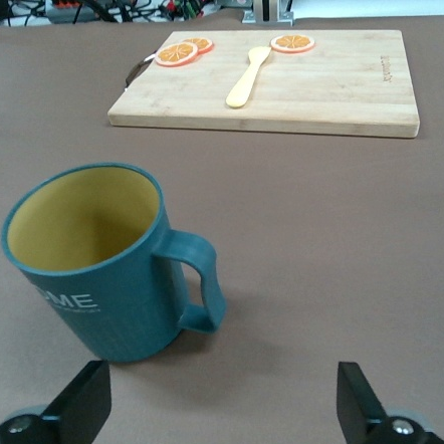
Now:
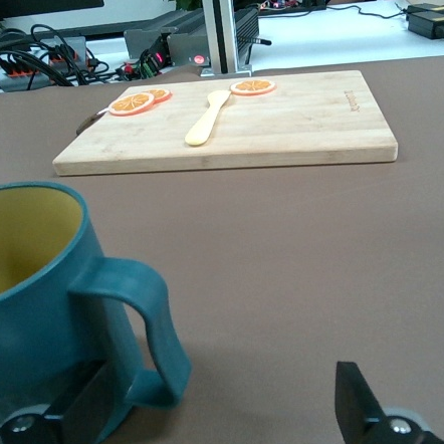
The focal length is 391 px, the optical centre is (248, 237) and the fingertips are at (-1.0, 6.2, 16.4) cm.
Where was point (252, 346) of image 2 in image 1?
[272, 293]
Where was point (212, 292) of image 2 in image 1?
[243, 247]
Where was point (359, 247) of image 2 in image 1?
[368, 219]
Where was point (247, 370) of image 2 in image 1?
[267, 311]
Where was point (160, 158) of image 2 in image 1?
[203, 117]
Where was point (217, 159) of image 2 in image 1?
[254, 122]
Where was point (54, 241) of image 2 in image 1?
[130, 207]
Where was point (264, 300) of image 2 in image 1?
[284, 258]
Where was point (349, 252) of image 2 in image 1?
[359, 223]
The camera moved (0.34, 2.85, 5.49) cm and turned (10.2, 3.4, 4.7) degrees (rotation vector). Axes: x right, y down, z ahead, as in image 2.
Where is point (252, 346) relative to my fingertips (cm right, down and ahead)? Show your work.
In image 1: (272, 293)
Lens distortion: small
Corrected for the turn = (272, 293) rotated by (-10.2, -3.4, -4.7) degrees = (257, 365)
Parallax in y = 365 − 346 = 19 px
Pixels from centre = 365 − 237 = 128 px
Depth = (focal length × move down − pixels from centre × move ahead) ÷ parallax = (391 × 2.85 − 128 × 5.49) ÷ 19 = (1114.35 − 702.72) ÷ 19 = 411.63 ÷ 19 = 21.7 cm
Right of the camera = (x − centre x) × depth ÷ focal length = (252 − 248) × 21.7 ÷ 391 = 0.2 cm
Down from the camera = (y − centre y) × depth ÷ focal length = (346 − 237) × 21.7 ÷ 391 = 6.0 cm
Offset = (right, down, depth) − fingertips = (0.2, 6.0, 21.7) − (-1.0, 6.2, 16.4) = (1.2, -0.2, 5.3) cm
Between the fingers? no
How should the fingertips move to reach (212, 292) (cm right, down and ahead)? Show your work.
In image 1: (243, 247)
Lens distortion: small
Corrected for the turn = (243, 247) rotated by (-10.2, -3.4, -4.7) degrees = (223, 319)
Parallax in y = 319 − 292 = 27 px
Pixels from centre = 319 − 237 = 82 px
Depth = (focal length × move down − pixels from centre × move ahead) ÷ parallax = (391 × 2.85 − 82 × 5.49) ÷ 27 = (1114.35 − 450.18) ÷ 27 = 664.17 ÷ 27 = 24.6 cm
Right of the camera = (x − centre x) × depth ÷ focal length = (212 − 248) × 24.6 ÷ 391 = -2.3 cm
Down from the camera = (y − centre y) × depth ÷ focal length = (292 − 237) × 24.6 ÷ 391 = 3.5 cm
Offset = (right, down, depth) − fingertips = (-2.3, 3.5, 24.6) − (-1.0, 6.2, 16.4) = (-1.3, -2.7, 8.2) cm
Between the fingers? no
